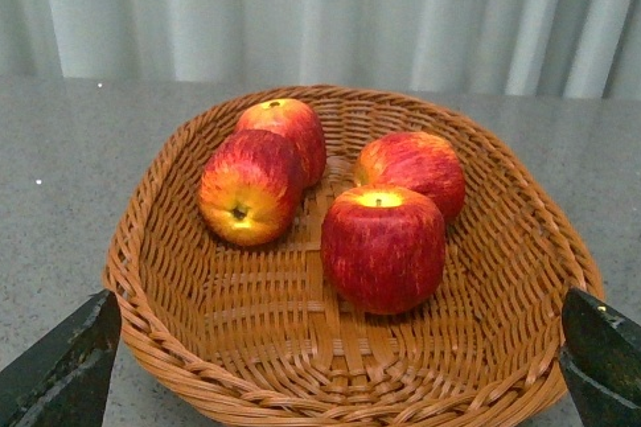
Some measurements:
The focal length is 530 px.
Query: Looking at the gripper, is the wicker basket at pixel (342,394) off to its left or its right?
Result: right
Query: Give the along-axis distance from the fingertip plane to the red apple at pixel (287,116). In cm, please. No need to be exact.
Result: 28
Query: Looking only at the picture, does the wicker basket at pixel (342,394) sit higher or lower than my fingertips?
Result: Lower.
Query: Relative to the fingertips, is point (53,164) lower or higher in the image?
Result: Higher.
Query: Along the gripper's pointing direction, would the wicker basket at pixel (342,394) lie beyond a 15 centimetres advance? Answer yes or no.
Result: No.
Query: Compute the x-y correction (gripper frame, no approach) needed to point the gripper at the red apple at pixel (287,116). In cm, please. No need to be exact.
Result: left by 1, down by 8
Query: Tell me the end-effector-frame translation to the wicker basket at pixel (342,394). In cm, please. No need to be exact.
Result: right by 2, down by 14, forward by 9
